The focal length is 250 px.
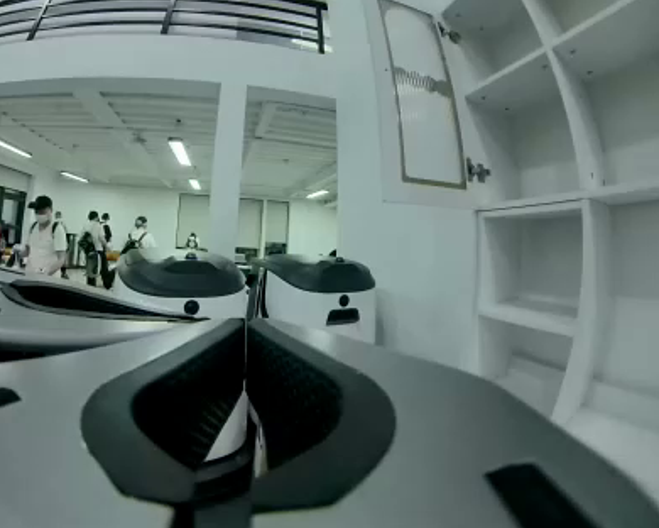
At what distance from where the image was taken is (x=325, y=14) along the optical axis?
77.57 inches

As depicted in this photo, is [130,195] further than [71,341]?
Yes

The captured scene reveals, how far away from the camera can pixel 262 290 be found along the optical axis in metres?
1.241

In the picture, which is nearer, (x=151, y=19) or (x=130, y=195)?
(x=151, y=19)

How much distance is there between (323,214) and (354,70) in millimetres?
3399

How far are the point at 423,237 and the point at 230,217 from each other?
1241 mm

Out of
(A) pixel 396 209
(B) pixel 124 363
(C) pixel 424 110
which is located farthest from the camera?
(A) pixel 396 209

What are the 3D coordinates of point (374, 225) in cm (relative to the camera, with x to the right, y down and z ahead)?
(26.9, -21.9, 155.4)

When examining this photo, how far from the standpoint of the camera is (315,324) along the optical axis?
44.15 inches

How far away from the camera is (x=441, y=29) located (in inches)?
23.43

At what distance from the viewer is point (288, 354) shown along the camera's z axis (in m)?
0.091

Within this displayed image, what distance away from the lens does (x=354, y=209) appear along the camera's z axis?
1.773 m

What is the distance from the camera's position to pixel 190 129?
2.649 meters

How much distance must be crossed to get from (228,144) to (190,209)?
119.35 inches

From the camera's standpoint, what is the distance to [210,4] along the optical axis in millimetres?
1469

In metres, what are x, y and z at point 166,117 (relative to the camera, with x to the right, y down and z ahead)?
(-1.916, -1.726, 2.295)

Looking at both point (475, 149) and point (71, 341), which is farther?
point (475, 149)

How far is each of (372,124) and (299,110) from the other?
138.7 cm

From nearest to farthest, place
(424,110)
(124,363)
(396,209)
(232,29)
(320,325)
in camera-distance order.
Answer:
(124,363), (424,110), (320,325), (396,209), (232,29)

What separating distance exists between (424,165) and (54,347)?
66.6 centimetres

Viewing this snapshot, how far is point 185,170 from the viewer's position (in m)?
3.688

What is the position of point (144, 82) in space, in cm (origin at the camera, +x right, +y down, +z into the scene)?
(-141.5, -141.0, 131.4)

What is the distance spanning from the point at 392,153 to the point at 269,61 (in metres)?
1.854
